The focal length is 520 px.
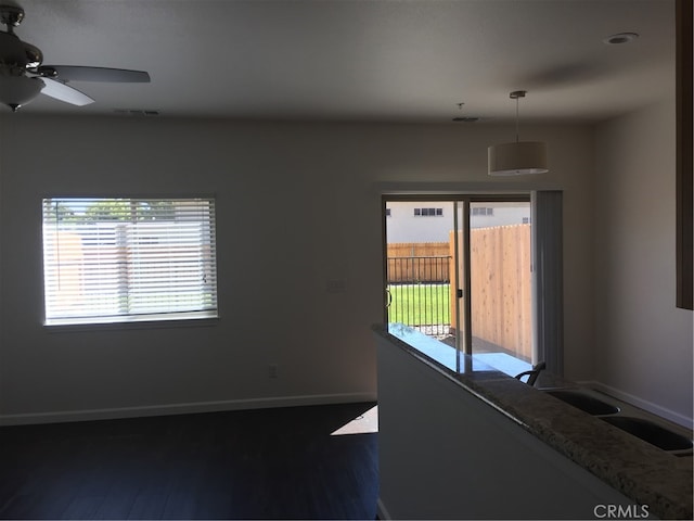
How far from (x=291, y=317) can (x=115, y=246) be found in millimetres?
1687

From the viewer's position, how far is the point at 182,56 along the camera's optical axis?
3.09 m

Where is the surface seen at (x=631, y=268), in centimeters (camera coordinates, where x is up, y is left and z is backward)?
(-8, -265, -485)

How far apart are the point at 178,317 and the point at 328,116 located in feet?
7.43

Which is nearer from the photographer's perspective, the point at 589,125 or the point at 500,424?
the point at 500,424

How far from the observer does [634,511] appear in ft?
2.91

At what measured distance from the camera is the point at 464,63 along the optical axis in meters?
3.30

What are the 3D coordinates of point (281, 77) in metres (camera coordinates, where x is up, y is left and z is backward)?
(1.23, 0.44, -3.51)

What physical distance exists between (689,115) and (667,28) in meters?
2.01

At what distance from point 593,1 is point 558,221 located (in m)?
3.05

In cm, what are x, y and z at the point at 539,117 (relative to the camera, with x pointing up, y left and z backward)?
(135, -183, -495)

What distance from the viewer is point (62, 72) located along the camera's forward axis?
8.06 feet

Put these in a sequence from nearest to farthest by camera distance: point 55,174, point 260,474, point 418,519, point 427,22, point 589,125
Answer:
point 418,519, point 427,22, point 260,474, point 55,174, point 589,125

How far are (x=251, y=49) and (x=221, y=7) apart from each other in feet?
1.74

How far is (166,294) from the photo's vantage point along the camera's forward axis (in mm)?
4734

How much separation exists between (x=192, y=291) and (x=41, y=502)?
6.81 feet

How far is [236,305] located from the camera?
4.80 meters

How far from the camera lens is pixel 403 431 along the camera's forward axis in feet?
7.81

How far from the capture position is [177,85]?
3.64m

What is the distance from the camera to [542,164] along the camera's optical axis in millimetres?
3797

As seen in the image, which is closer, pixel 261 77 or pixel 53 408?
pixel 261 77

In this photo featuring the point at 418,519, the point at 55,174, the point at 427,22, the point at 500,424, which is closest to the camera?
the point at 500,424
